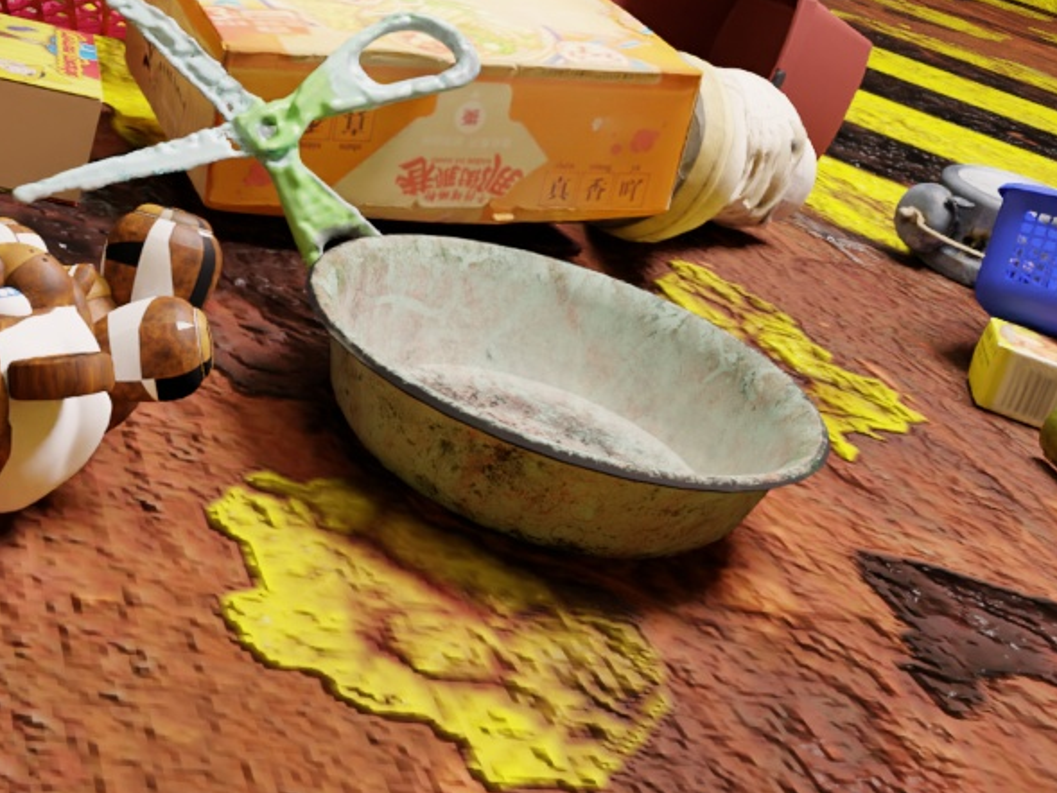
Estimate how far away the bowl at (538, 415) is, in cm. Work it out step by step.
Edges: (309, 286), (826, 458)
True size ~ 16.0 cm
Apparent size = sqrt((826 - 309)**2 + (458 - 286)**2) = 545 px
Focal length ~ 1650 px
Distance from the camera = focal length * true size / apparent size = 1650 * 16.0 / 545 = 48.4 cm
